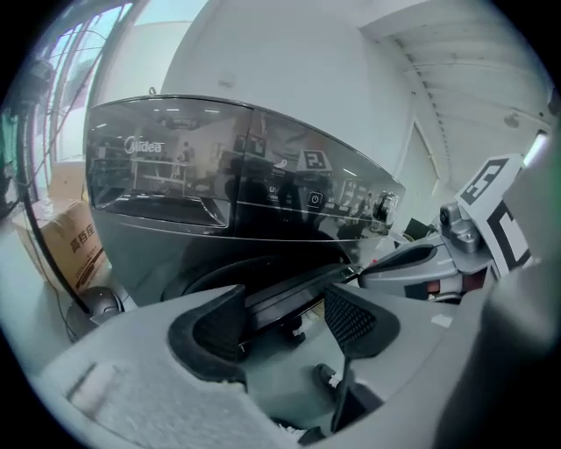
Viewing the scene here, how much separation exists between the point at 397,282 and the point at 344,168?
0.14 m

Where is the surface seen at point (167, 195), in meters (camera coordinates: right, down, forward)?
(-0.112, -0.026, 0.106)

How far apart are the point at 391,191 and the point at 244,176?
0.877ft

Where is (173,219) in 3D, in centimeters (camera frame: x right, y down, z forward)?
(-11.5, -0.2, 11.9)

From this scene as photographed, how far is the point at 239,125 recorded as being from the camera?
10.0 cm

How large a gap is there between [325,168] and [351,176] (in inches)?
1.84

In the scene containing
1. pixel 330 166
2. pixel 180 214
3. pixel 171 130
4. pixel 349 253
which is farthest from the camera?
pixel 349 253

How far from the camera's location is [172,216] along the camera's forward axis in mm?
116

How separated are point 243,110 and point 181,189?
9.3 centimetres

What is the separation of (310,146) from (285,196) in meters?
0.06

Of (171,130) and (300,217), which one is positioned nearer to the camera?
(171,130)

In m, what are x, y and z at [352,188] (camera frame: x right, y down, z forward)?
(0.099, -0.047, 0.170)

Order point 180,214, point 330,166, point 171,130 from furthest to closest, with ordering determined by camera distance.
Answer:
point 330,166 > point 180,214 > point 171,130

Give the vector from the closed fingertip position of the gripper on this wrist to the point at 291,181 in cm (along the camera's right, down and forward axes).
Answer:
(0.2, -9.7, 2.8)

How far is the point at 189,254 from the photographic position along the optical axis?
14.4cm

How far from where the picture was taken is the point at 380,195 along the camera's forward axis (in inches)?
7.99

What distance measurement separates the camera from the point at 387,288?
99 mm

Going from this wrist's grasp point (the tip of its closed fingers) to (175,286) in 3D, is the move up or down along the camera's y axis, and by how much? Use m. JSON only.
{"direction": "down", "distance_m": 0.031}

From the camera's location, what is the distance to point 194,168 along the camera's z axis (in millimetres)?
104

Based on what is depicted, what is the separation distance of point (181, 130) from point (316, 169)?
0.14 metres

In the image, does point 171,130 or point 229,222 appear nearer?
point 171,130

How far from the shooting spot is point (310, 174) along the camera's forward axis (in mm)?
141

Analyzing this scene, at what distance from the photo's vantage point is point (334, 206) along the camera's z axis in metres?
0.17

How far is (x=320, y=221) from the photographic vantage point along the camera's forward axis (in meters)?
0.18

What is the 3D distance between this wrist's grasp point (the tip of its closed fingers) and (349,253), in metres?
0.19

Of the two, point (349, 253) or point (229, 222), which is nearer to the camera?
point (229, 222)

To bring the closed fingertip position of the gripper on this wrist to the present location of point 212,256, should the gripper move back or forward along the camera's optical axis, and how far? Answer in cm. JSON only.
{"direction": "forward", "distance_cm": 4.3}
